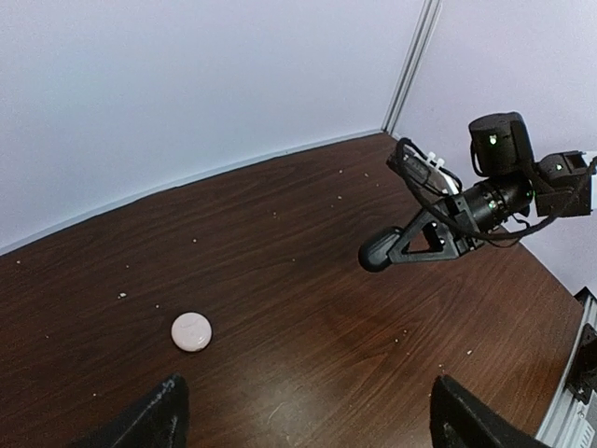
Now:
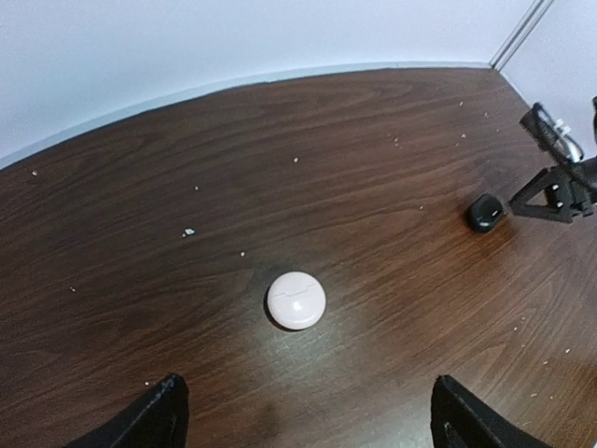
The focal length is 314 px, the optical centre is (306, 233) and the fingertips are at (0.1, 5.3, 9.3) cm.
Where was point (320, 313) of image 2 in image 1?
[208, 339]
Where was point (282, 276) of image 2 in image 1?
[180, 316]
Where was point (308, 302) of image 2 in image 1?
[198, 332]
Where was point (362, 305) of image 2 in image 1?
[242, 334]
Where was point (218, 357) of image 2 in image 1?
[142, 374]
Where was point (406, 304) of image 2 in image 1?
[280, 330]
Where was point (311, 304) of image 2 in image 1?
[200, 333]
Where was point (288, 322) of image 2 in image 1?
[186, 346]
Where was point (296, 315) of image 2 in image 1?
[191, 342]
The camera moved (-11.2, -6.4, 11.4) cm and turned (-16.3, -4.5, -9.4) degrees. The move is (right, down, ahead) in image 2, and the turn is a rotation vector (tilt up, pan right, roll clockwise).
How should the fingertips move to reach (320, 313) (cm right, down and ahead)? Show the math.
Match in image 1: (208, 339)
Lens distortion: too large to triangulate
Depth ≈ 26.0 cm
Right of the camera = (x - centre x) * depth / focal length = (320 - 306) * 26.0 / 314 = 1.2 cm
Down from the camera = (y - centre y) * depth / focal length = (313 - 233) * 26.0 / 314 = 6.6 cm
From the fingertips = (right, down, depth) - fingertips = (1.2, 6.6, 26.0) - (0.1, 5.3, 9.3) = (1.1, 1.3, 16.7) cm
If I closed now, would that point be between the fingertips? no
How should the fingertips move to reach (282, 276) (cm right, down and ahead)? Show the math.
Match in image 1: (180, 316)
Lens distortion: too large to triangulate
Depth ≈ 26.5 cm
Right of the camera = (x - centre x) * depth / focal length = (282 - 306) * 26.5 / 314 = -2.0 cm
Down from the camera = (y - centre y) * depth / focal length = (276 - 233) * 26.5 / 314 = 3.6 cm
From the fingertips = (right, down, depth) - fingertips = (-2.0, 3.6, 26.5) - (0.1, 5.3, 9.3) = (-2.1, -1.7, 17.2) cm
If I closed now, would that point be between the fingertips? no
